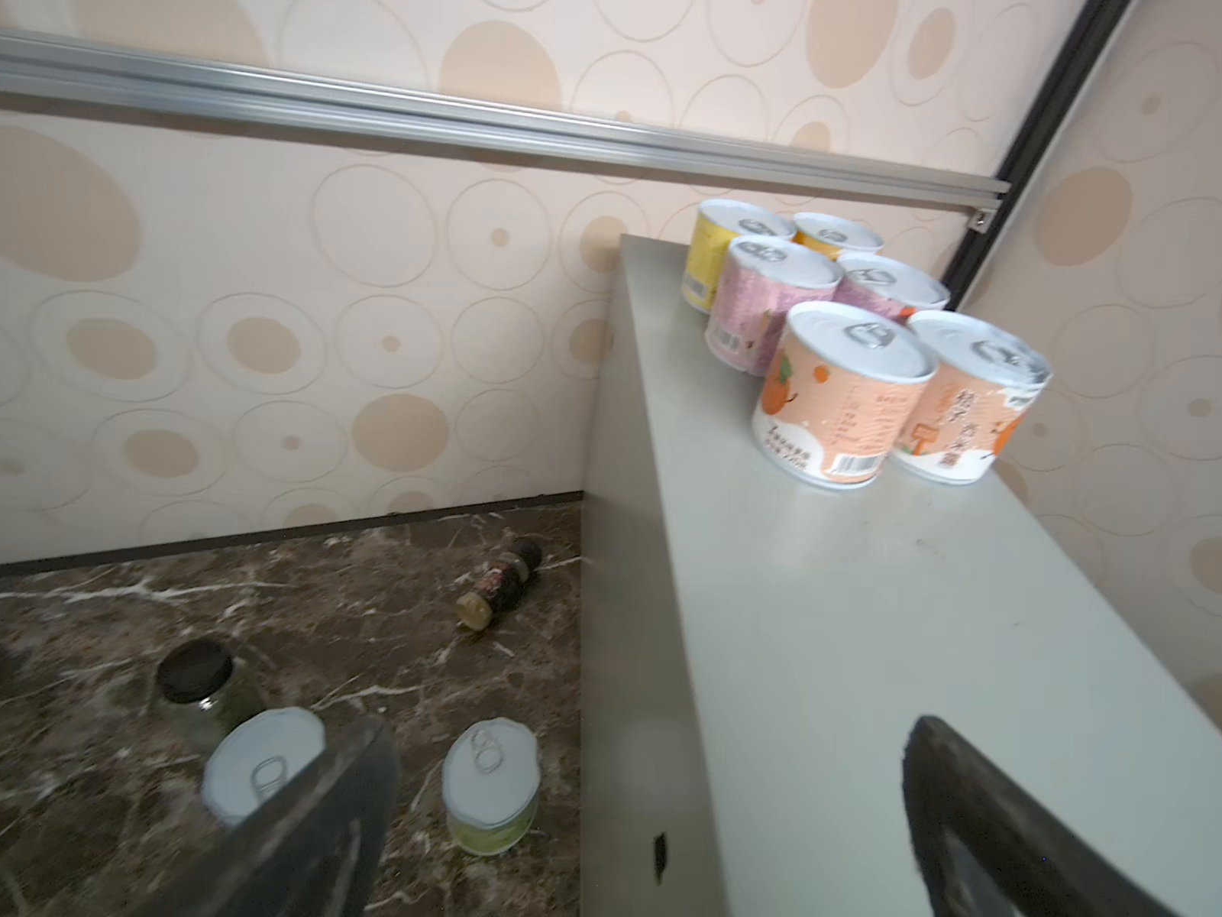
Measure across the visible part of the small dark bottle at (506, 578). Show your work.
Real span ≈ 11.1 cm
Opposite edges: (465, 623), (537, 545)
Span in the image = sqrt((537 - 465)^2 + (623 - 545)^2) = 106 px
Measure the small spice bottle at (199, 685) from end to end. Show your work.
Real span ≈ 7.3 cm
Opposite edges: (171, 651), (234, 728)
Span in the image = sqrt((234 - 171)^2 + (728 - 651)^2) = 99 px
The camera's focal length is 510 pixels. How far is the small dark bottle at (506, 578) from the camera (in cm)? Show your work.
Distance = focal length * real span / span in the image = 510 * 11.1 / 106 = 53.4 cm
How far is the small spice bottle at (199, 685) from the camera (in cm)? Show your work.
Distance = focal length * real span / span in the image = 510 * 7.3 / 99 = 37.6 cm
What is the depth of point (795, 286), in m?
0.309
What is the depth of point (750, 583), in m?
0.210
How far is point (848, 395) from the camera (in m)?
0.237
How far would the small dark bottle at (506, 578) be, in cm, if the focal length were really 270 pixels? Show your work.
Distance = focal length * real span / span in the image = 270 * 11.1 / 106 = 28.3 cm
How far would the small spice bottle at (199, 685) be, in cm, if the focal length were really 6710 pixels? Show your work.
Distance = focal length * real span / span in the image = 6710 * 7.3 / 99 = 494.8 cm
